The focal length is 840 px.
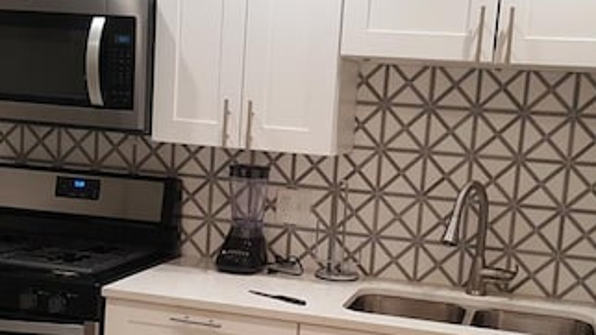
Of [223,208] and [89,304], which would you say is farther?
[223,208]

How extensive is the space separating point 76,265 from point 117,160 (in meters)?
0.62

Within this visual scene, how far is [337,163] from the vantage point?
9.80ft

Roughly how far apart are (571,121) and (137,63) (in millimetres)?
1422

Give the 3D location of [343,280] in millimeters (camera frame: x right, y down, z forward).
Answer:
(156, 389, 2886)

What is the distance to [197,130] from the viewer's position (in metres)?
2.80

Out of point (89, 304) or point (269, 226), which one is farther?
point (269, 226)

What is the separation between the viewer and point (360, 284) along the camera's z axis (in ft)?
9.44

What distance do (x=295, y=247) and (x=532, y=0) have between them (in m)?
1.18

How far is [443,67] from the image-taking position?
2880mm

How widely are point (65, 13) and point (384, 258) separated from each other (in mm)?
1350

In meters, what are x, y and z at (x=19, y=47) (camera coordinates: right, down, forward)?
(-0.92, -0.40, 2.82)

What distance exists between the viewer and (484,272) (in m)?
2.76

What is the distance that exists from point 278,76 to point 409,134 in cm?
52

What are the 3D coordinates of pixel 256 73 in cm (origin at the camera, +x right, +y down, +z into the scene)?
(-13, -30, 273)

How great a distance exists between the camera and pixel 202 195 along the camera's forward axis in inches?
123

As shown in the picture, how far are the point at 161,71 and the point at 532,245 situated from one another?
1.37 meters

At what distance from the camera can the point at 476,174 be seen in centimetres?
287

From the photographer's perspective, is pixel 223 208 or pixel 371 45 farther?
pixel 223 208

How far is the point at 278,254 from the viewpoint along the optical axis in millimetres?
3067

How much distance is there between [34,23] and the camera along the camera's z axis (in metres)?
2.79
